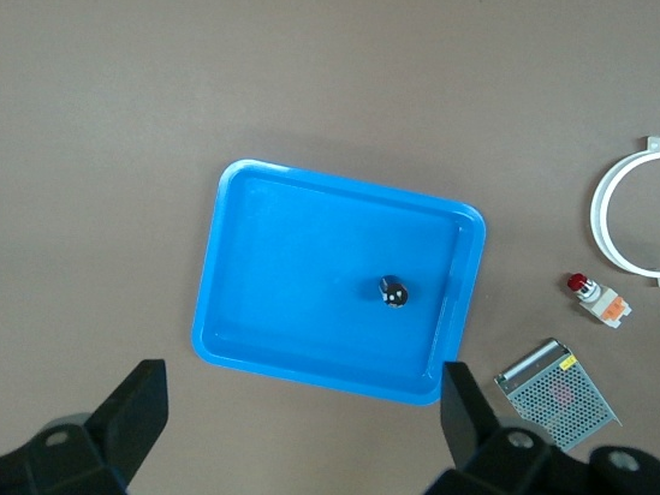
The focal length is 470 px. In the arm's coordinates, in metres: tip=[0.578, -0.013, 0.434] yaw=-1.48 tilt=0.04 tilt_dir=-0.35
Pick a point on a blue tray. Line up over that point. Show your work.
Blue tray: at (303, 243)
Where the gripper would land: (320, 242)
Offset right in the image ~ -0.021 m
Offset up in the image ~ 0.000 m
Image right, in the arm's axes = (cos(yaw), sin(yaw)) = (cos(-1.48), sin(-1.48)) = (0.091, -0.996)
Image up, in the arm's axes = (-sin(yaw), cos(yaw)) = (0.996, 0.091)
Move = offset right * image right + offset up * image up = -0.021 * (0.091, -0.996) + 0.000 * (0.996, 0.091) = (-0.002, 0.021) m
New position = tip + move = (0.578, -0.013) + (-0.002, 0.021) = (0.576, 0.008) m
Length of the move = sqrt((-0.002)**2 + 0.021**2) = 0.021 m
Lined up to begin with (within 0.02 m)? 0.021 >= 0.02, so no
